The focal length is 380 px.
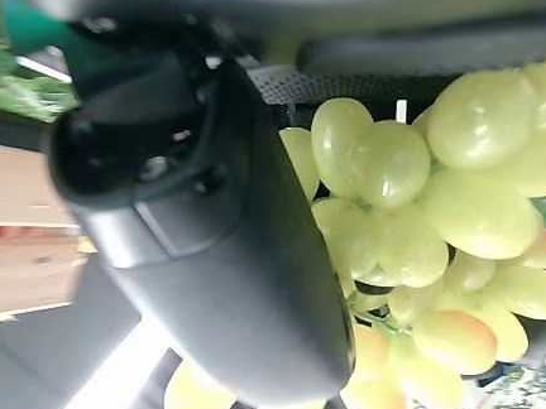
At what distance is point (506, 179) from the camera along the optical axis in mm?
93

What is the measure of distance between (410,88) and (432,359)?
0.09 metres

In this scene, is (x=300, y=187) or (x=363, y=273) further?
(x=363, y=273)

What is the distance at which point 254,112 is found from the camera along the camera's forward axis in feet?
0.21

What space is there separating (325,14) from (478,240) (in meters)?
0.07

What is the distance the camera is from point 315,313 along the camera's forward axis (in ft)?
0.26

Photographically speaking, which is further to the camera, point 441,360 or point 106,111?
point 441,360

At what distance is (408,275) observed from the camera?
10.1 centimetres

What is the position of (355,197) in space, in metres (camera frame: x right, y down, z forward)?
(0.023, -0.002, 0.106)

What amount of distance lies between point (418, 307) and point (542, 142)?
0.06 meters

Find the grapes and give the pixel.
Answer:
(448, 207)

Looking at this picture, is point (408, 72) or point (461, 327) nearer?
point (408, 72)

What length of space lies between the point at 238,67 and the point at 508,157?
0.232ft

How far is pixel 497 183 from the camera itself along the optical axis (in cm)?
9.3

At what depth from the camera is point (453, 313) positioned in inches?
4.61

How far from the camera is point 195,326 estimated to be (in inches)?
2.75

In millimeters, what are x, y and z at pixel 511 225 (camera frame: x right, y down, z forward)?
(62, 5, 93)

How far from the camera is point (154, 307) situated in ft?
0.23
